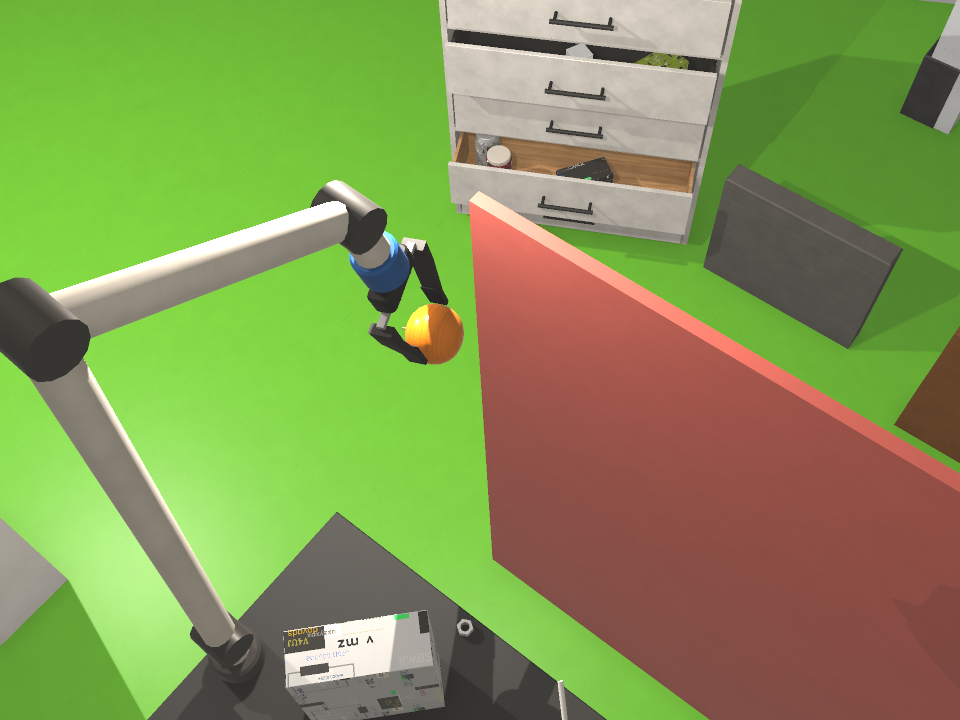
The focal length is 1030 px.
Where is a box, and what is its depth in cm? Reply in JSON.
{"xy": [364, 667], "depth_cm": 114.6}
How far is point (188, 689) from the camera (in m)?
1.339
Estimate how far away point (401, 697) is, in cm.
124.5
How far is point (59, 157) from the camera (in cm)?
310.5
